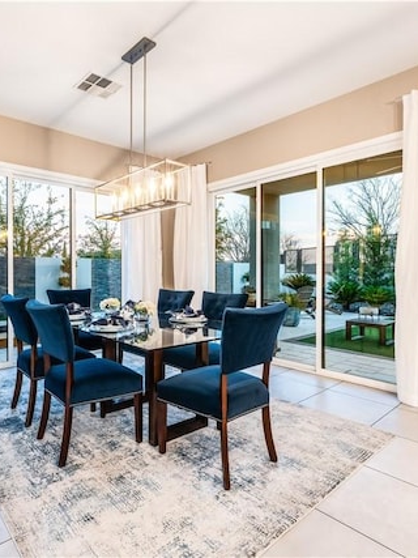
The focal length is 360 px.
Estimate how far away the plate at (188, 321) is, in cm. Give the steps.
Endpoints: (169, 321), (207, 320)
Physical size ≈ 31.5 cm
Size in the image = √((207 − 169)² + (321 − 320)²) = 38 px
Distance = focal length × physical size ÷ size in the image = 360 × 31.5 ÷ 38 = 298.4 cm
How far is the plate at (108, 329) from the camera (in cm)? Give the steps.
Endpoints: (86, 329), (129, 328)
Physical size ≈ 31.5 cm
Size in the image = √((129 − 86)² + (329 − 328)²) = 43 px
Distance = focal length × physical size ÷ size in the image = 360 × 31.5 ÷ 43 = 263.7 cm
